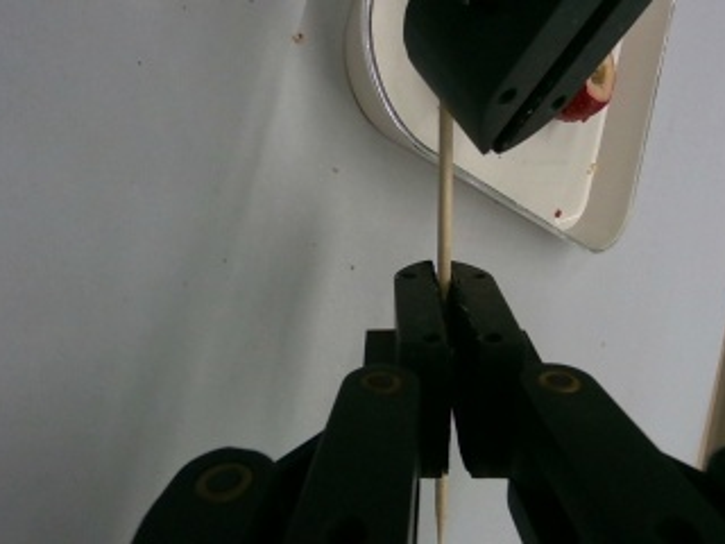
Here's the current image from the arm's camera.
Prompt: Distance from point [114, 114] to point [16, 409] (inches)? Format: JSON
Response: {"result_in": 2.3}

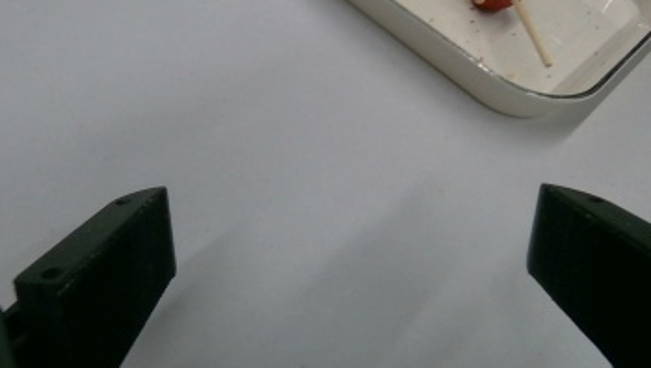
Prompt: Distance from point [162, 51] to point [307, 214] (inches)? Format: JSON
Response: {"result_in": 3.4}

